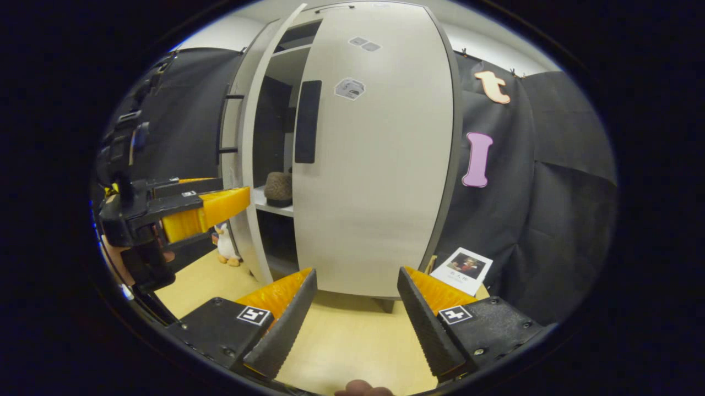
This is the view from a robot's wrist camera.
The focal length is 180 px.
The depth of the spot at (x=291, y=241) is 0.574 meters.
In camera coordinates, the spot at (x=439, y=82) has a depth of 0.192 meters.
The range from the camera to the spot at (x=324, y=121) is 0.246 meters.
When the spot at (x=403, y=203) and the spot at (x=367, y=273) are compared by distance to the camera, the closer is the spot at (x=403, y=203).
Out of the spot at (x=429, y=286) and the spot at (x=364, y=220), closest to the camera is the spot at (x=429, y=286).
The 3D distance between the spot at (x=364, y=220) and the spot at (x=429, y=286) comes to 0.202 meters.
